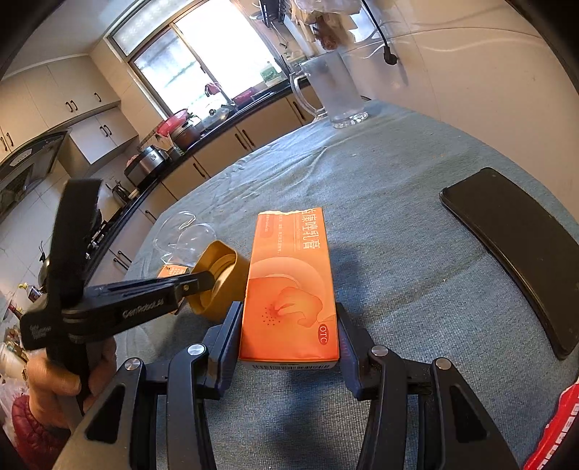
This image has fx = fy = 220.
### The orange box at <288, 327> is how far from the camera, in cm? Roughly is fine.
about 10 centimetres

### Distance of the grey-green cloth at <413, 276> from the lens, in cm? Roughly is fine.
about 13 centimetres

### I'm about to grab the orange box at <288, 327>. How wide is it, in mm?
about 45 millimetres

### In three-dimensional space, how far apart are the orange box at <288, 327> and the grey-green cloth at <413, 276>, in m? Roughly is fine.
about 0.09 metres

